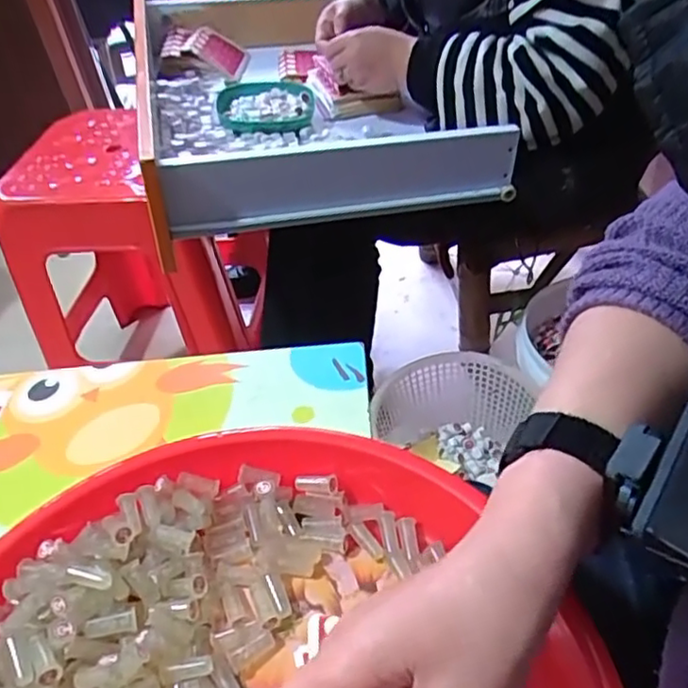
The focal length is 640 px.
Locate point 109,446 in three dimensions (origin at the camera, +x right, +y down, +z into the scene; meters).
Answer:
(-0.160, 0.070, 0.439)

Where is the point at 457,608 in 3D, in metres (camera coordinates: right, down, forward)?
(0.041, 0.095, 0.231)

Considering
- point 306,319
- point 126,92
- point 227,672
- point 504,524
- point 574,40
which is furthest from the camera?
point 126,92

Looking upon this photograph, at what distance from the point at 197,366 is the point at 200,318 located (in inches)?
21.14

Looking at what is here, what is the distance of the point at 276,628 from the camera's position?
0.332m

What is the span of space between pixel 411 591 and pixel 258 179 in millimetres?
502

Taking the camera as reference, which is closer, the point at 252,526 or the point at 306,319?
the point at 252,526

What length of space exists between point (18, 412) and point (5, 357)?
101.1 centimetres

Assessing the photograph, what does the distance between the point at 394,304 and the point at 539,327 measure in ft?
1.293

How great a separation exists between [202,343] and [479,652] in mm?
872

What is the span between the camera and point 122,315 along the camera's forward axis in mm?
1391

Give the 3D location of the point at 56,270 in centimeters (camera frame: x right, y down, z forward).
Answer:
(-51.7, -13.2, 115.7)

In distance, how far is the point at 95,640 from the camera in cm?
31.7

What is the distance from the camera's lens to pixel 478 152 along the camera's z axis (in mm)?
698

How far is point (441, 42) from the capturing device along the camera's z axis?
0.746 meters

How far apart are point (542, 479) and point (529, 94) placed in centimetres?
56.4

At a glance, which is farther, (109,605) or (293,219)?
(293,219)

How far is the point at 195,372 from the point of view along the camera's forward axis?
0.481 meters

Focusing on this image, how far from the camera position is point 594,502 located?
0.258 metres

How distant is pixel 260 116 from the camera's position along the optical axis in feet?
2.728

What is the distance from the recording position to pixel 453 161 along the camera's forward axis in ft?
2.289

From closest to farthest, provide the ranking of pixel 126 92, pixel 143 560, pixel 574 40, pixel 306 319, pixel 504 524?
pixel 504 524, pixel 143 560, pixel 574 40, pixel 306 319, pixel 126 92

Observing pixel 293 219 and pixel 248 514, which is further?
pixel 293 219
